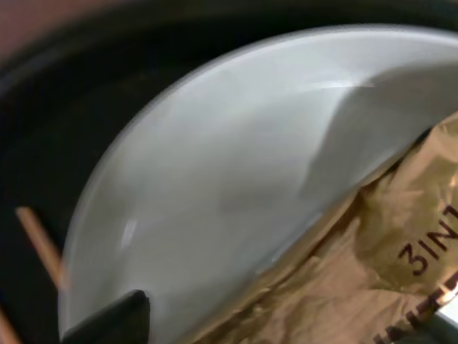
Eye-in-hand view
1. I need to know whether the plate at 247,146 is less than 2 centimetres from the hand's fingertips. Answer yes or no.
no
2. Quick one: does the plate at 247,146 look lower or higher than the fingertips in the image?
higher
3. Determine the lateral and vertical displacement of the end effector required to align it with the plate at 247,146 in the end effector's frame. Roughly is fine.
left: 1 centimetre; up: 4 centimetres
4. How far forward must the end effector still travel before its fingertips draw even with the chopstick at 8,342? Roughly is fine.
about 3 centimetres
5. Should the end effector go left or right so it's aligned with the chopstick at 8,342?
left
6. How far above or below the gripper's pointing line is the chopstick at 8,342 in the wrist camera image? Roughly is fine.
down: 5 centimetres
